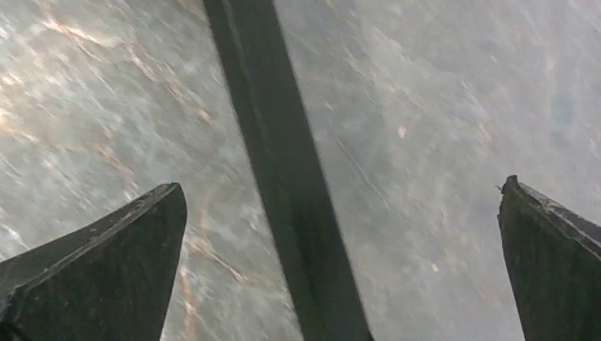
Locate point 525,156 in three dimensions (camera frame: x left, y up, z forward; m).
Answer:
(-0.137, 0.008, 0.322)

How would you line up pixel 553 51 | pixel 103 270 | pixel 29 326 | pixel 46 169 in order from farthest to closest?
1. pixel 553 51
2. pixel 46 169
3. pixel 103 270
4. pixel 29 326

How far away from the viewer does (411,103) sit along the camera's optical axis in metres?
0.31

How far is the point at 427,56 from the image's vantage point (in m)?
0.31

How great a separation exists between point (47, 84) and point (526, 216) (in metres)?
0.24

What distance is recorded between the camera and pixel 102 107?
27.8 cm

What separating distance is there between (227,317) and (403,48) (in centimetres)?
17.5

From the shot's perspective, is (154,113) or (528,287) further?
(154,113)

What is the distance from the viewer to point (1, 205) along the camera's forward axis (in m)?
0.27

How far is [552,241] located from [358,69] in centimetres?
20.8

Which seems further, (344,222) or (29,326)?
(344,222)

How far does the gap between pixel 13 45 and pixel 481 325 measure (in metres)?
0.29

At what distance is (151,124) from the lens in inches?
11.12

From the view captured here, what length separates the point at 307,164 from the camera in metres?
0.30

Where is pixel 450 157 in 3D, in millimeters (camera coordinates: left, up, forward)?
(-88, 7, 313)

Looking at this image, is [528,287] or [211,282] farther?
[211,282]

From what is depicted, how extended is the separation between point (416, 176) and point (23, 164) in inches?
7.91

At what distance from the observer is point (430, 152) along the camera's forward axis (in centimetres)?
31.1

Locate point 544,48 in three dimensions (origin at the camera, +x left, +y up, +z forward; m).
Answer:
(-0.152, 0.076, 0.325)

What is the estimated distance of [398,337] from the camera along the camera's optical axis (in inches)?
12.12

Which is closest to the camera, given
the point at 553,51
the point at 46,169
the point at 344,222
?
the point at 46,169

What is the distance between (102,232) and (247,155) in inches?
7.24

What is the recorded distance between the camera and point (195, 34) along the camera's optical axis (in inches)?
11.26
